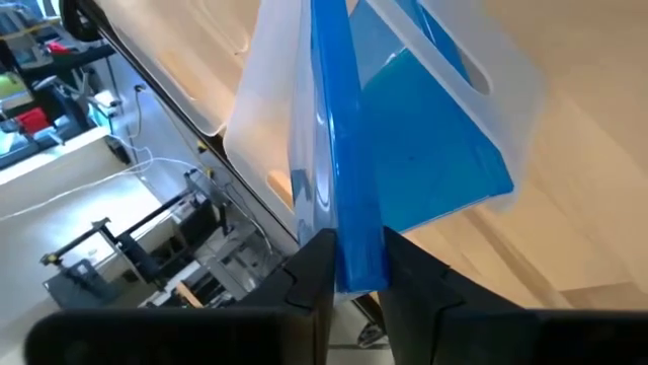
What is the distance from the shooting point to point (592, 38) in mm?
146

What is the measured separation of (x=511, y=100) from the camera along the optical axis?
0.183m

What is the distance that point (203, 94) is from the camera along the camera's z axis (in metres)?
0.425

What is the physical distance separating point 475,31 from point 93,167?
16.686 feet

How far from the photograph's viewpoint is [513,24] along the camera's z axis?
0.162 meters

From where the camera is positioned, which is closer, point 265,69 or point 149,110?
point 265,69

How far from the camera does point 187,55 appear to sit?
1.290 feet

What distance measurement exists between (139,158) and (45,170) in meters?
0.996

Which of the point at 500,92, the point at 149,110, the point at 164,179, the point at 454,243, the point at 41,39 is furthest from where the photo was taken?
the point at 164,179

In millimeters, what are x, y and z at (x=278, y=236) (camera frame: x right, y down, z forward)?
(-434, 459, 2966)

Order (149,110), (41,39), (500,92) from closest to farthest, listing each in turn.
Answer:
(500,92)
(41,39)
(149,110)

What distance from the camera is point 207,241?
11.374 ft

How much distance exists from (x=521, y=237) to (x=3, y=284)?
4.753m

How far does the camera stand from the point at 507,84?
179 millimetres

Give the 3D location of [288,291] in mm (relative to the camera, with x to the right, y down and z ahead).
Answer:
(-8, 21, 64)

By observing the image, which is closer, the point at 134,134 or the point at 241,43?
the point at 241,43

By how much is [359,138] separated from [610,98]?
0.457 feet

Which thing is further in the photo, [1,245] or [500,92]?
[1,245]

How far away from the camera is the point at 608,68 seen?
0.487 ft

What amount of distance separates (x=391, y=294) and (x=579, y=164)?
0.157 meters

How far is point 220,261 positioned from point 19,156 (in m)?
2.763

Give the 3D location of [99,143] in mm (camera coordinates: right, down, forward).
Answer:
(-2942, -548, 4204)

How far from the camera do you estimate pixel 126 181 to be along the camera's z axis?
4.274 metres
